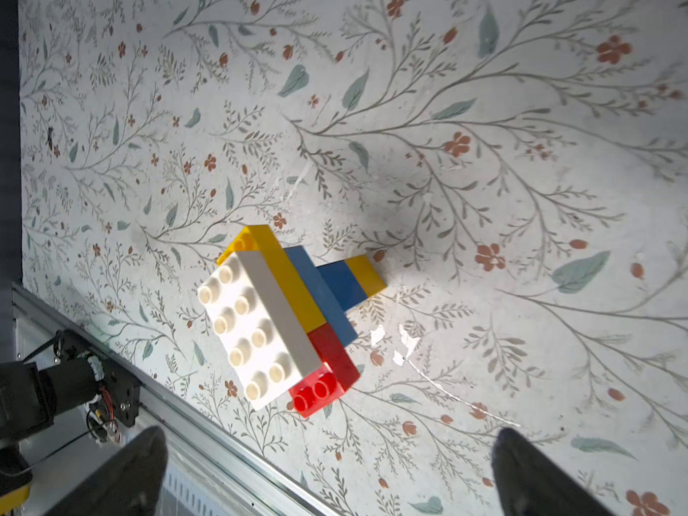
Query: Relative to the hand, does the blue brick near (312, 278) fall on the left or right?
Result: left
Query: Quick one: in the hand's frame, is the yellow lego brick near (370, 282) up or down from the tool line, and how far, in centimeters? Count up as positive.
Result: -4.1
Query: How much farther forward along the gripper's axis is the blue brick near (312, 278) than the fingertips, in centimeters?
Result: 10.0
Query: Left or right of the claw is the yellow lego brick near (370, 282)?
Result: right
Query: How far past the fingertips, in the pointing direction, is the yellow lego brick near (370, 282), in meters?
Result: 0.155
